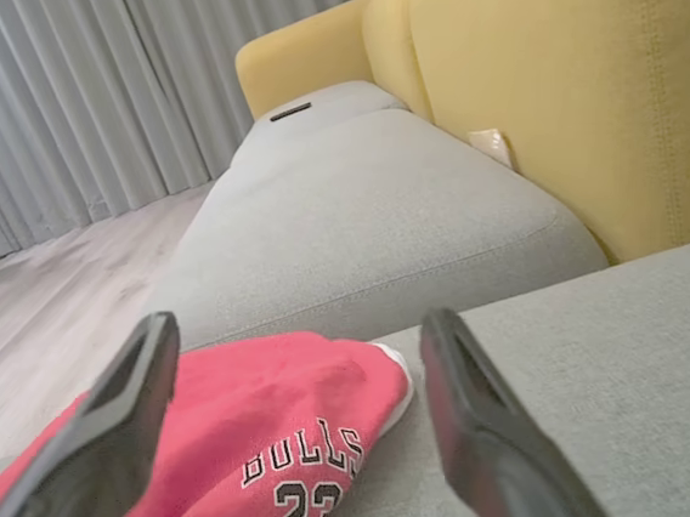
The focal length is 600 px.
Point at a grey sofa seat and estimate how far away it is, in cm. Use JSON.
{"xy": [431, 231], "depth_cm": 66.1}
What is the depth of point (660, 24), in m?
0.483
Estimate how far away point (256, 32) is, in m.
3.599
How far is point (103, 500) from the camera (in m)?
0.077
